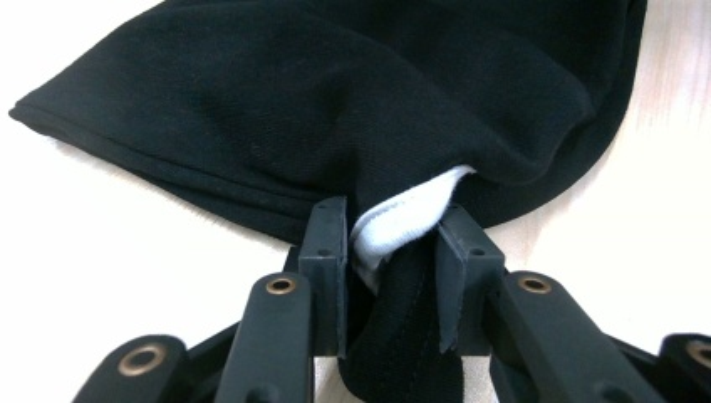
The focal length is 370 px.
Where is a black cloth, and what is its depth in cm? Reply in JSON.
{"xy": [272, 104], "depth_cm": 12.5}
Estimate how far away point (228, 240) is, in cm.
11.2
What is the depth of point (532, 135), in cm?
12.3
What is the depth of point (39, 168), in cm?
13.9
